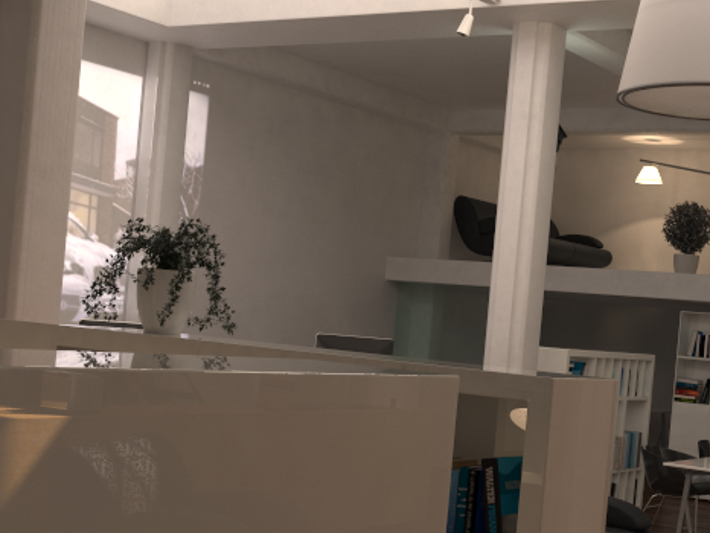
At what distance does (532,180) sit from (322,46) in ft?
15.7

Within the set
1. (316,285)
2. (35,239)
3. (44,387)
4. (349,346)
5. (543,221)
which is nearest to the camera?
(44,387)

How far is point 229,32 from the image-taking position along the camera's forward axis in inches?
582

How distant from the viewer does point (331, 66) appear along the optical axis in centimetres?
1807

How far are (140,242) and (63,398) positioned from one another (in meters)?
3.30

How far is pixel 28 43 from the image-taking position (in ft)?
25.1

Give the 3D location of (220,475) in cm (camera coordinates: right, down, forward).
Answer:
(-30, 47, 300)

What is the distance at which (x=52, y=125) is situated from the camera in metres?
7.77

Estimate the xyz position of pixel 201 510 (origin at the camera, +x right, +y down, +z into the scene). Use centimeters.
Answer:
(-34, 54, 295)

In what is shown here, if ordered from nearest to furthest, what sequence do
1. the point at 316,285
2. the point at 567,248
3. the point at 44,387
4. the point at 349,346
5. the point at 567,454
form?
the point at 44,387 < the point at 567,454 < the point at 349,346 < the point at 316,285 < the point at 567,248

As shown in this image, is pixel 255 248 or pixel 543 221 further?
pixel 255 248

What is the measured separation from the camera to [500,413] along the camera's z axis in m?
5.00

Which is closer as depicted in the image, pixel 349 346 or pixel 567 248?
pixel 349 346

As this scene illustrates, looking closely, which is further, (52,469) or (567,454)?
(567,454)

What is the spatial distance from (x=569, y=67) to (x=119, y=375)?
14643mm

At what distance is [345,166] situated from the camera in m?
19.2

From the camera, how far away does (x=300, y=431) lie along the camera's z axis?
324cm

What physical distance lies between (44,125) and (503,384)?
13.5 feet

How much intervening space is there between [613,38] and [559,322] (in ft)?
33.9

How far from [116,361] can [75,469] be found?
1.33ft

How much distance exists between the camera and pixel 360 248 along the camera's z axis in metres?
19.7

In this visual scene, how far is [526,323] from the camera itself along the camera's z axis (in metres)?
12.9

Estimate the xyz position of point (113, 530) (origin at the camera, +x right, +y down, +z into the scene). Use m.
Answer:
(-0.49, 0.54, 2.72)
